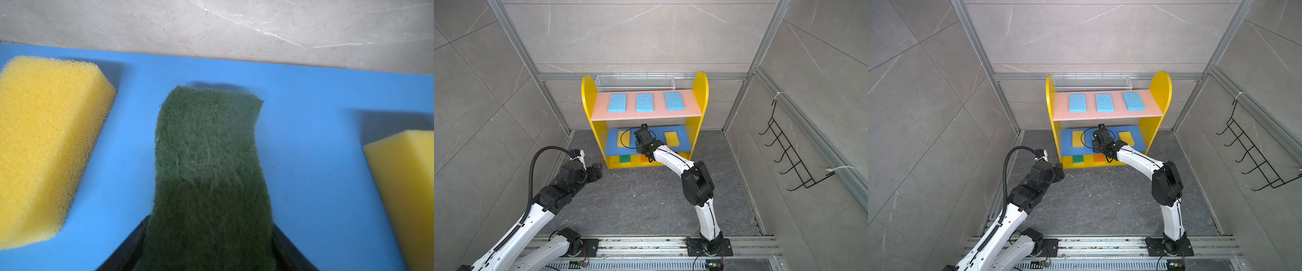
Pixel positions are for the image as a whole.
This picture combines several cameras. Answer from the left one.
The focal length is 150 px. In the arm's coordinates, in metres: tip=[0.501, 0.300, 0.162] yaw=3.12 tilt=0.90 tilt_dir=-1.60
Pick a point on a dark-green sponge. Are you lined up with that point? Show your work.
Dark-green sponge: at (209, 152)
Going straight down, the gripper lands at: (205, 222)
Gap right in the picture ~ 0.002 m
Gap up in the picture ~ 0.036 m
Picture right, in the arm's axes = (cos(yaw), sin(yaw)) = (cos(3.12), sin(3.12)) = (-1.000, 0.022)
Picture up, in the arm's axes = (-sin(yaw), cos(yaw)) = (-0.022, -1.000)
Move = gap right * picture right + gap up * picture up = 0.002 * (-1.000, 0.022) + 0.036 * (-0.022, -1.000) = (-0.003, -0.036) m
New position = tip + move = (0.501, 0.300) + (-0.003, -0.036) = (0.498, 0.264) m
Distance to move = sqrt((-0.003)**2 + (-0.036)**2) = 0.036 m
Lined up (within 0.02 m)? 0.036 >= 0.02, so no
